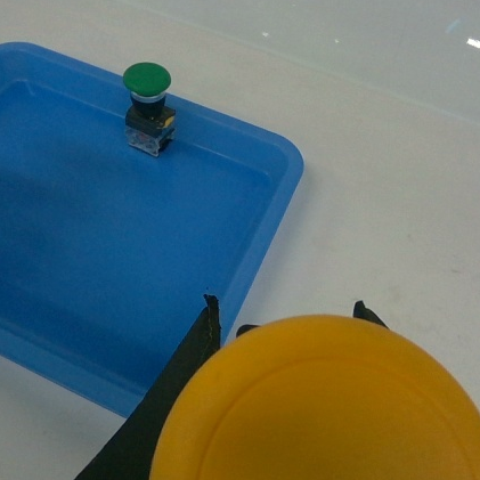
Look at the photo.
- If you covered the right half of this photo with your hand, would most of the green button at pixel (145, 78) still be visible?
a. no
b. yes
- b.
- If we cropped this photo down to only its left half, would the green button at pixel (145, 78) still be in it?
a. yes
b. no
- a.
